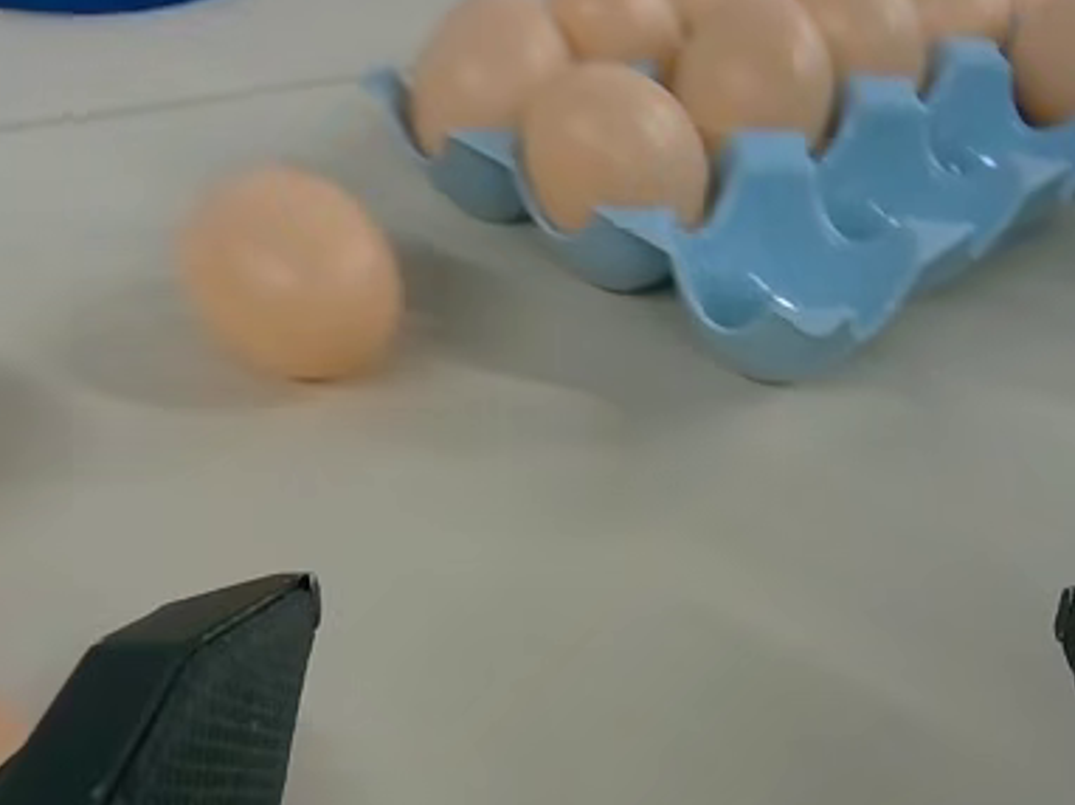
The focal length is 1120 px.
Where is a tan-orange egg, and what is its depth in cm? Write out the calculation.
Pixel: (496, 43)
Endpoints: (418, 142), (539, 1)
Size in the image = √((539 - 418)² + (142 - 1)²) = 186 px
Actual size ≈ 4.4 cm
Distance = focal length · actual size / size in the image = 1120 · 4.4 / 186 = 26.5 cm
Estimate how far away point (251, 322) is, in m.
0.210
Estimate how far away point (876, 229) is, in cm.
25.9
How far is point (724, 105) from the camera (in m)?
0.256
